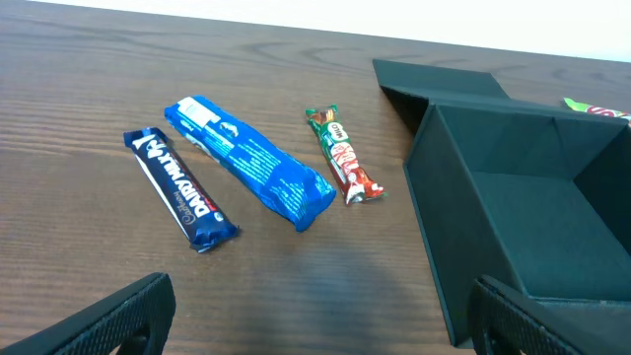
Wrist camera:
Could you estimate how far the blue chocolate bar at 290,187 is from the fingertips of the gripper (centimetres)? Reply in plain English. -> 16.5 centimeters.
